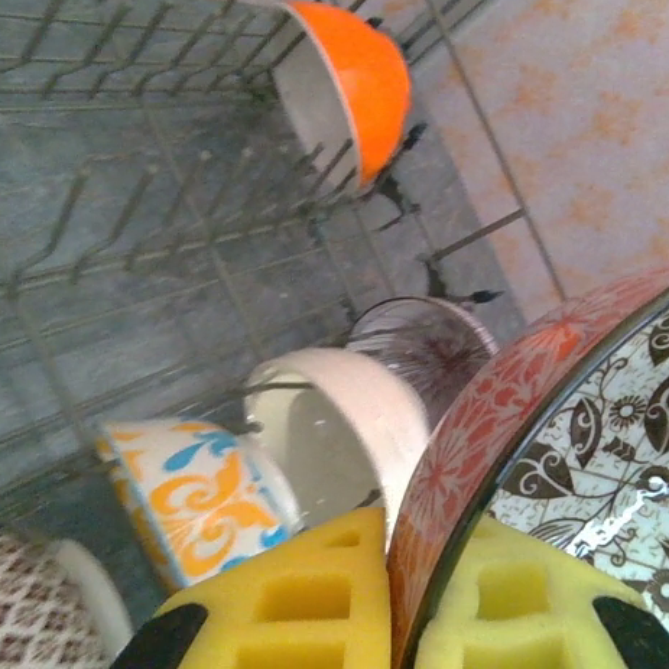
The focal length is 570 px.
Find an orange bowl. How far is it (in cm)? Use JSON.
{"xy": [343, 83], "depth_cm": 30.4}
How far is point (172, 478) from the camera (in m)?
0.20
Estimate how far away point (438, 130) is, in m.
0.64
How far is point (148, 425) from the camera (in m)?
0.22
